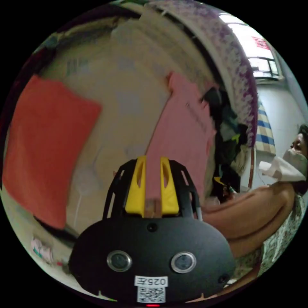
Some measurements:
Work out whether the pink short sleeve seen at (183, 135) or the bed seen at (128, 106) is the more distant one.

the pink short sleeve

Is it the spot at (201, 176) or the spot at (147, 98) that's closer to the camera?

the spot at (147, 98)

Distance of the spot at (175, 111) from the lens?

approx. 40.0 centimeters

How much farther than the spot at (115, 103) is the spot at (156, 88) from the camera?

approx. 8.7 centimeters

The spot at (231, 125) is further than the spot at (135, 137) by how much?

approx. 52.1 centimeters

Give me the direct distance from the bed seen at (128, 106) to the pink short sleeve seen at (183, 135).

approx. 30.6 centimeters

